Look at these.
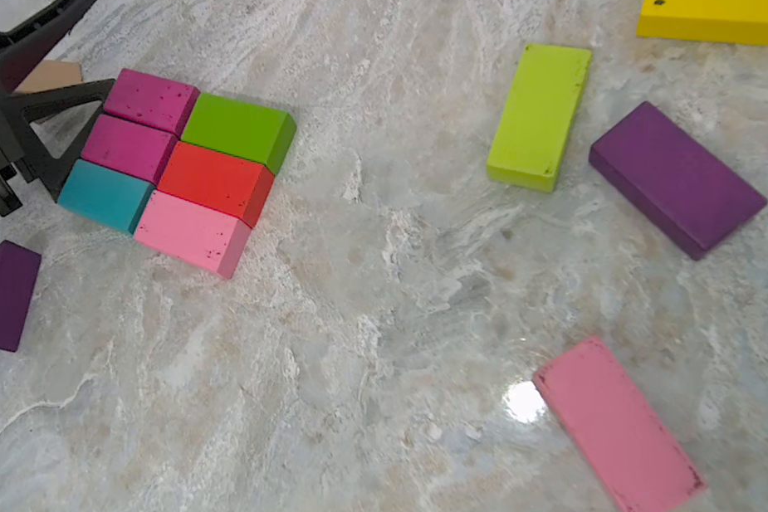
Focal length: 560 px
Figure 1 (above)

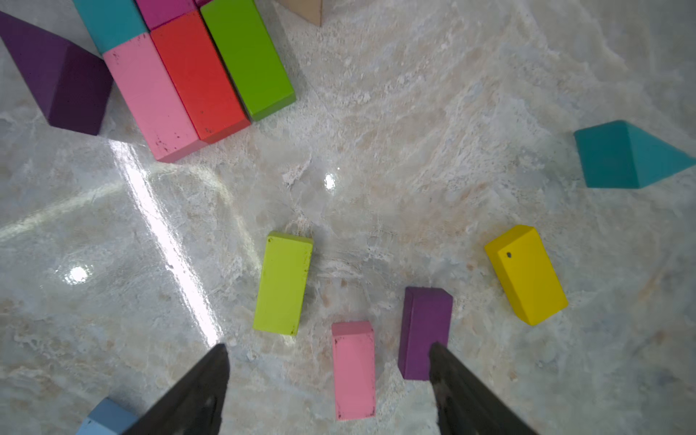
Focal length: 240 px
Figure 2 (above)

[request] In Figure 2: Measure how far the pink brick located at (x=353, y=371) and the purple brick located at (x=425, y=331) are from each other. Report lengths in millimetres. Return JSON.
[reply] {"answer_mm": 56}
